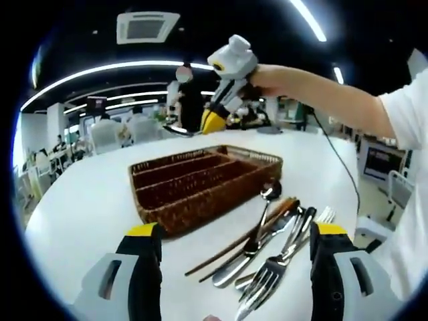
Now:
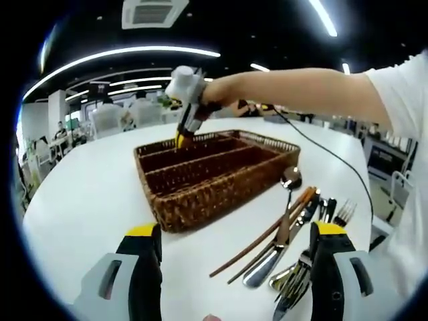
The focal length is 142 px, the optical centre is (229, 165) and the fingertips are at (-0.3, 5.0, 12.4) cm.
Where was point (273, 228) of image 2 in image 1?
[245, 237]
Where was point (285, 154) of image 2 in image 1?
[264, 167]
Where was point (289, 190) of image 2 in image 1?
[267, 201]
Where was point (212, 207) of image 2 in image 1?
[191, 218]
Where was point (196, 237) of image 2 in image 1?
[175, 244]
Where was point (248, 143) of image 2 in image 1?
[231, 158]
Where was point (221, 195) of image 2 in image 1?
[200, 208]
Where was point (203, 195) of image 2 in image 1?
[183, 208]
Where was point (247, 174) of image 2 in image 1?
[223, 188]
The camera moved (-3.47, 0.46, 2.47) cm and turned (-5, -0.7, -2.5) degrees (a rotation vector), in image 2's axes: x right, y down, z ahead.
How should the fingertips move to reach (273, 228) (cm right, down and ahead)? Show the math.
Same point in image 1: (245, 237)
Lens distortion: too large to triangulate
Estimated depth ≈ 15.8 cm
Right of the camera ≈ 5.5 cm
Down from the camera ≈ 7.8 cm
Offset = (right, down, depth) − fingertips = (5.5, 7.8, 15.8) − (-0.3, 5.0, 12.4) = (5.8, 2.8, 3.4) cm
If I closed now, would that point be between the fingertips? no
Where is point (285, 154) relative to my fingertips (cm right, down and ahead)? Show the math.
Same point in image 1: (264, 167)
Lens distortion: too large to triangulate
Estimated depth ≈ 26.7 cm
Right of the camera ≈ 11.1 cm
Down from the camera ≈ -2.2 cm
Offset = (right, down, depth) − fingertips = (11.1, -2.2, 26.7) − (-0.3, 5.0, 12.4) = (11.4, -7.2, 14.3) cm
If I closed now, would that point be between the fingertips? no
